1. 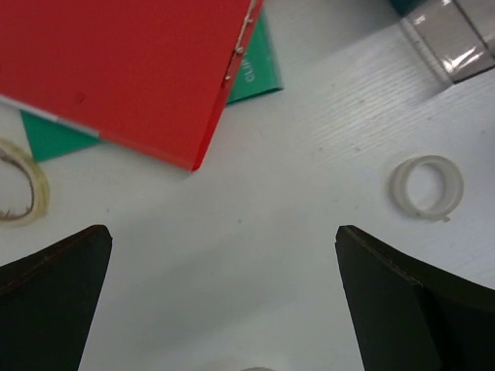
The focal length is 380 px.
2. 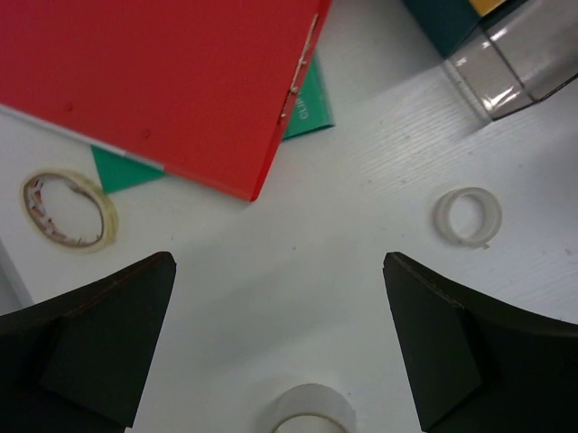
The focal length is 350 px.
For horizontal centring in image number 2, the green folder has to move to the right.
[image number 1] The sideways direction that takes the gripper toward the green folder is left.
